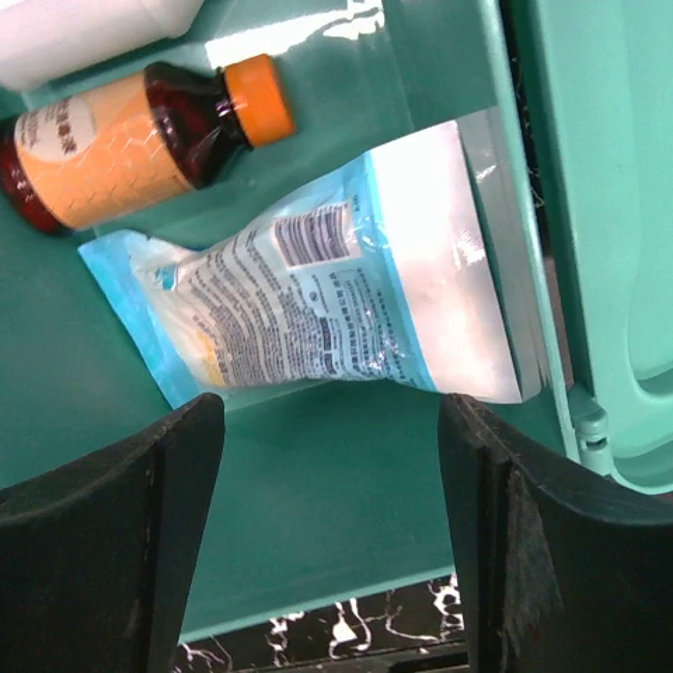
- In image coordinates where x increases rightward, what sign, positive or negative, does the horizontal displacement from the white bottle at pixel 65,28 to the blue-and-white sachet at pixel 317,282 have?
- Positive.
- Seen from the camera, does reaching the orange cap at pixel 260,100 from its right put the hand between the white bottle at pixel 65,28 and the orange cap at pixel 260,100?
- No.
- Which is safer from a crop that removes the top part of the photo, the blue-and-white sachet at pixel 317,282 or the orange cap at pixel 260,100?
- The blue-and-white sachet.
